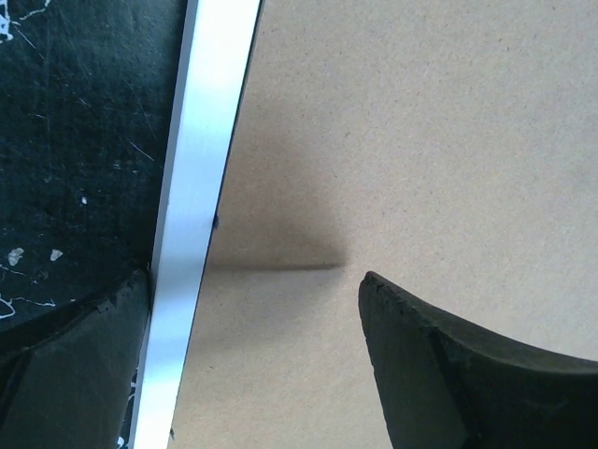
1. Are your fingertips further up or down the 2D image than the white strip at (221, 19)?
down
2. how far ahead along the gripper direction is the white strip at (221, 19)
about 3.0 cm
